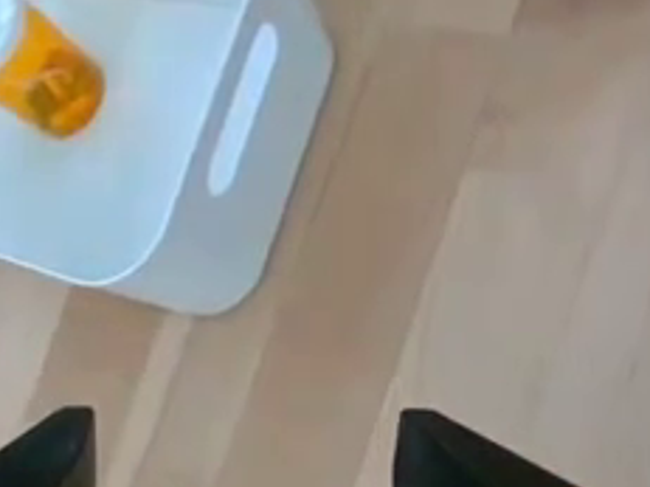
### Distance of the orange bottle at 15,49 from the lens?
~32.8 cm.

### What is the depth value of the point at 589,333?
~30.0 cm.

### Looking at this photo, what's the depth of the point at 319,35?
~33.8 cm.

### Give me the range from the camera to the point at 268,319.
~33.8 cm.

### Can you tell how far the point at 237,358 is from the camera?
~33.7 cm.

